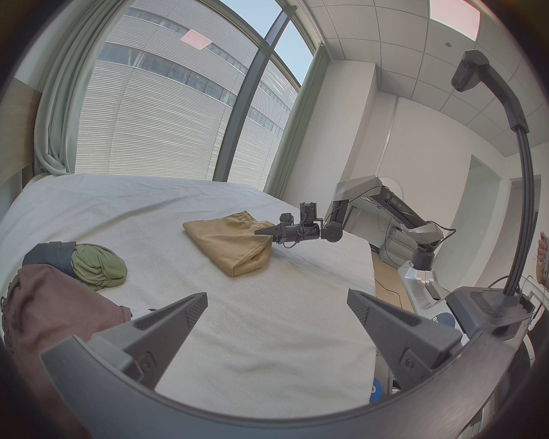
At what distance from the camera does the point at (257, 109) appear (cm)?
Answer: Looks like 146.8 cm.
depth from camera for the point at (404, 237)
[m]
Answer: Roughly 1.823 m from the viewpoint.
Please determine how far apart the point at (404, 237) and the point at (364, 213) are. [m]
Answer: That's roughly 0.809 m.
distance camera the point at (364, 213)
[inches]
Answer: I'd say 95.4 in.
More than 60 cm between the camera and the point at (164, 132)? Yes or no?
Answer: yes
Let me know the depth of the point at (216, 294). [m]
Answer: 0.279 m.
